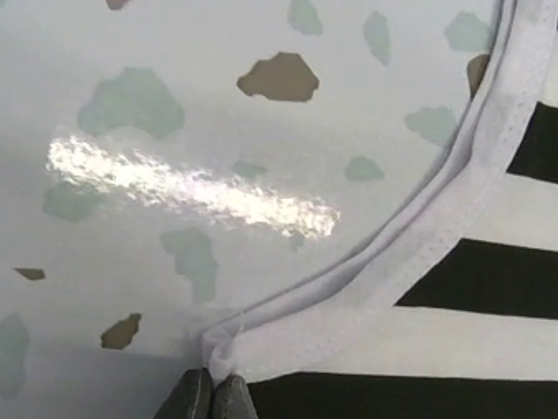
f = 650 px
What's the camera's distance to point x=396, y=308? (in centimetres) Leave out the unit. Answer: 16.5
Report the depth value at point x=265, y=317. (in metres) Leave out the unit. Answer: 0.152
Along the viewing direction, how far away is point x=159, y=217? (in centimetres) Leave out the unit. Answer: 14.2
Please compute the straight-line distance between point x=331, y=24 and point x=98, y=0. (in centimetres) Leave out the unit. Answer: 5.3
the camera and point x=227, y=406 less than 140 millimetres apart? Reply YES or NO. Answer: YES
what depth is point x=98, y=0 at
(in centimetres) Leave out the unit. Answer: 13.3
